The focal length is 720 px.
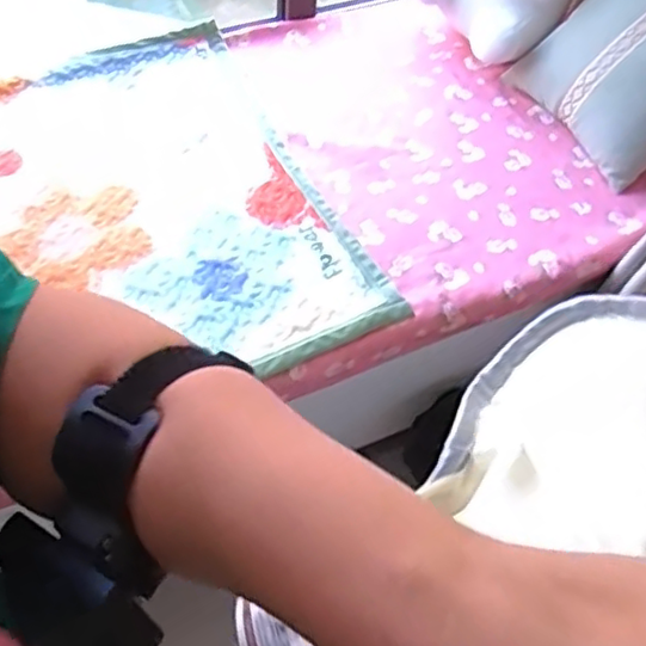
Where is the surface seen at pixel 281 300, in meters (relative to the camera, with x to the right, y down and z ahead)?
(-0.066, -0.038, 1.125)

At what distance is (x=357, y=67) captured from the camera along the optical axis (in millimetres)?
1425

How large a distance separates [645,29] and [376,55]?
497 millimetres

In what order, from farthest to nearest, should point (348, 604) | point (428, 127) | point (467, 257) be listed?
point (428, 127)
point (467, 257)
point (348, 604)

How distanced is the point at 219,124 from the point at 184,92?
0.110 meters

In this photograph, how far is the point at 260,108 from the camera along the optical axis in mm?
1346

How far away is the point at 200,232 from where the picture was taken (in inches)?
46.50

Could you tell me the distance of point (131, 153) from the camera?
126.2 cm

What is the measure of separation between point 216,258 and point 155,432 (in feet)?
3.067

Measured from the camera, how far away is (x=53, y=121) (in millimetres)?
1278

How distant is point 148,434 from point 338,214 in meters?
1.010

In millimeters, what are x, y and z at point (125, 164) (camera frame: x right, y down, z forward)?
(-356, -286, 1249)

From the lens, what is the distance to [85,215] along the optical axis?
3.905 ft

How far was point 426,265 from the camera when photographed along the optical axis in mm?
1177

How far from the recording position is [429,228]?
1221 millimetres

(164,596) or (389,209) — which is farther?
(164,596)

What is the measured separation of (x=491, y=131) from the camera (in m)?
1.360

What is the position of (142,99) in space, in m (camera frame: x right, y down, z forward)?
(-0.355, -0.438, 1.347)

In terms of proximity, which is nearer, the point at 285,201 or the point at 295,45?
the point at 285,201

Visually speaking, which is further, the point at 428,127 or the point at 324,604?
the point at 428,127

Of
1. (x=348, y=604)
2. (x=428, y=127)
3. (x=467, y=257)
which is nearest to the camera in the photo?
(x=348, y=604)

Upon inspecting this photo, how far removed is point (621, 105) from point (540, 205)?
23.6 cm

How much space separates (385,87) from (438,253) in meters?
0.403
